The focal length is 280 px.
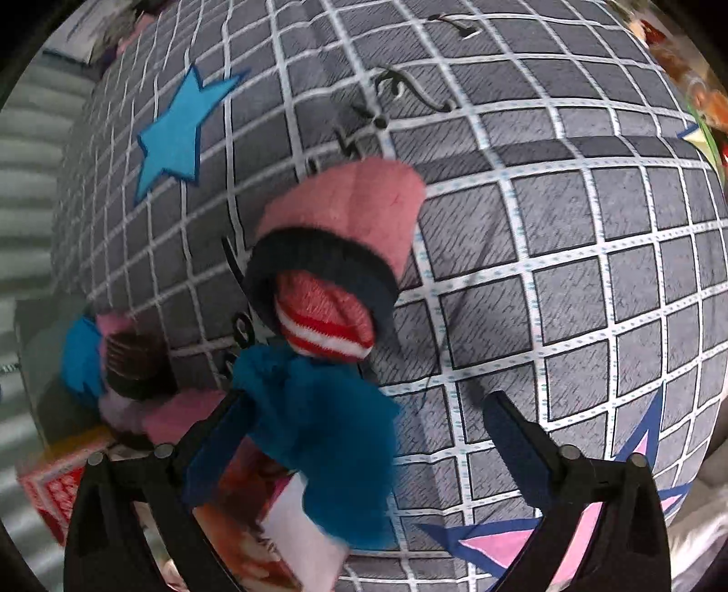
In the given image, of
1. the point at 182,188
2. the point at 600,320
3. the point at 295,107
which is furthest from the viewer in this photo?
the point at 182,188

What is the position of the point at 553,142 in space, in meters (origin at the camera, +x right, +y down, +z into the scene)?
(0.092, -0.083, 0.098)

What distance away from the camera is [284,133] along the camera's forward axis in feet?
0.424

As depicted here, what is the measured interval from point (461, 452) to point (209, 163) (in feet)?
0.748

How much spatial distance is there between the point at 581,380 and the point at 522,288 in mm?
61

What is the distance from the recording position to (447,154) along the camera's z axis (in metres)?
0.112

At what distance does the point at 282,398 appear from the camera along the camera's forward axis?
101 millimetres

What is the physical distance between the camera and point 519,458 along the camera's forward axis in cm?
7.6

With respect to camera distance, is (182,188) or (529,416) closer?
(529,416)

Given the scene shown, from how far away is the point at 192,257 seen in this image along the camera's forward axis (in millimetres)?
153

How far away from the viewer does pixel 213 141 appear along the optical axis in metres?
0.141

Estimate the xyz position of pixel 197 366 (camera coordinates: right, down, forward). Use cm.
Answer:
(-11.5, 3.8, 16.3)

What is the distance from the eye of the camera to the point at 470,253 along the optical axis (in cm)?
11.8

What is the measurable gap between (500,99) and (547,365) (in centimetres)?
13.7

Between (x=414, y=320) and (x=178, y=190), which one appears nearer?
(x=414, y=320)

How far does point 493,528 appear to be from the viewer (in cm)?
12.5

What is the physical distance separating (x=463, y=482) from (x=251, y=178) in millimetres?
208

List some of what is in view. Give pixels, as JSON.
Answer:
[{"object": "dark cuff", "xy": [327, 254]}]
